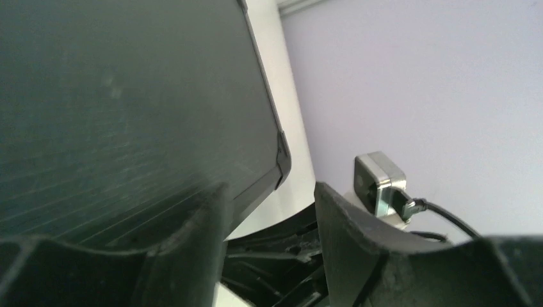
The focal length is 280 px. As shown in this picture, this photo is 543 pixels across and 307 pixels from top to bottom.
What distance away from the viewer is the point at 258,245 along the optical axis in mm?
221

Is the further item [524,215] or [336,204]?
[524,215]

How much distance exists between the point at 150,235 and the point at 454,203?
0.81 metres

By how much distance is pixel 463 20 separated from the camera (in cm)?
64.6

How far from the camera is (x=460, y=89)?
0.67m

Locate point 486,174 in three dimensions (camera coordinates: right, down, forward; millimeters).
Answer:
(525, 49, 670)

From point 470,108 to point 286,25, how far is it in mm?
532

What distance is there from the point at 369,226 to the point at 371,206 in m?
0.14

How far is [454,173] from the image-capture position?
0.70 meters

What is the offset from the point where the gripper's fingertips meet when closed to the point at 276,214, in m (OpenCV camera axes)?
(0.008, 0.093, 0.359)

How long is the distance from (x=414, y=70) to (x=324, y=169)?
354mm

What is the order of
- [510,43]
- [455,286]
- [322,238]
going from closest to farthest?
[455,286], [322,238], [510,43]

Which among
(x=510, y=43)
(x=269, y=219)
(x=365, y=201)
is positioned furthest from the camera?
(x=510, y=43)

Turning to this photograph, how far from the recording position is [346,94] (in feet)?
2.52

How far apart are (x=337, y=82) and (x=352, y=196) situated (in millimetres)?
594

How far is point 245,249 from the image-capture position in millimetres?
219

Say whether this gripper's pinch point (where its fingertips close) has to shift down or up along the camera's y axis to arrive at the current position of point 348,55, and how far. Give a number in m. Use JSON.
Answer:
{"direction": "up", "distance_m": 0.288}

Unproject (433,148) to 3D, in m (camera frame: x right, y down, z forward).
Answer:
(0.415, -0.015, 0.706)

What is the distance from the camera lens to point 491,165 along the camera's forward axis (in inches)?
26.11

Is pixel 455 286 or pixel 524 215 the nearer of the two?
pixel 455 286

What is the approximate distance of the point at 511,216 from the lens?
2.168 feet

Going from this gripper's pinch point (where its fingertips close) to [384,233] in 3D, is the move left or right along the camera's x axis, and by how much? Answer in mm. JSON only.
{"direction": "right", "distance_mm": 33}

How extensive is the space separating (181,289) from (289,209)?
0.50 meters

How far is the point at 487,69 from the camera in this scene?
2.105ft

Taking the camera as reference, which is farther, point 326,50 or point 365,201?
point 326,50

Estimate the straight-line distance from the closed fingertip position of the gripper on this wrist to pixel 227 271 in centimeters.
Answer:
11.4

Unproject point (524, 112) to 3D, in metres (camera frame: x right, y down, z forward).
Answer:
(0.578, -0.097, 0.626)
